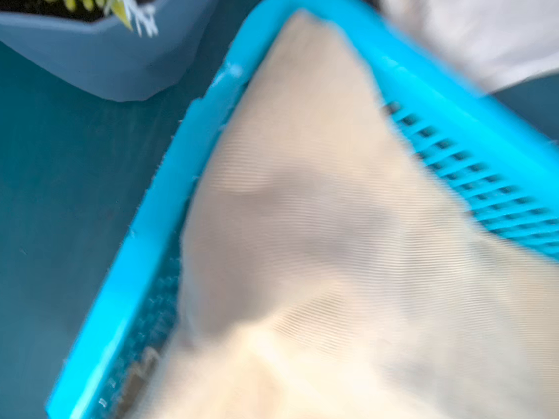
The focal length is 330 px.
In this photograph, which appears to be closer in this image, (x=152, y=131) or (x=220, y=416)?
(x=220, y=416)

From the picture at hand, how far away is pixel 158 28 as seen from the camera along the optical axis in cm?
14.6

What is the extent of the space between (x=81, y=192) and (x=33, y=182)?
31 millimetres

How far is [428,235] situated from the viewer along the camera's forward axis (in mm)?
190

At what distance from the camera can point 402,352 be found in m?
0.172

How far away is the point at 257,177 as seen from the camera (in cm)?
14.0

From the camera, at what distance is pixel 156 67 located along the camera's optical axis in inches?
7.21

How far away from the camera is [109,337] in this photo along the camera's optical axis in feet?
0.420

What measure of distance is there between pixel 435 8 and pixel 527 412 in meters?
0.253

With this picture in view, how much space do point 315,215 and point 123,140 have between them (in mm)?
148

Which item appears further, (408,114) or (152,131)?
(152,131)

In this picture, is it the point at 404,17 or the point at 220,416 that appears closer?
the point at 220,416

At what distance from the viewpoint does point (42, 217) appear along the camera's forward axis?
20.8 centimetres

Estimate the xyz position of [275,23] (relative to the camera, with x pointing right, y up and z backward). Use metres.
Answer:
(-0.003, 0.074, -0.151)

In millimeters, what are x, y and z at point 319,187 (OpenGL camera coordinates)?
(17, 8, -154)

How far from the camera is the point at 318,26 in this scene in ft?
0.500

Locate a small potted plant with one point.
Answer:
[74, 12]

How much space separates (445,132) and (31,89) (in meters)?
0.245
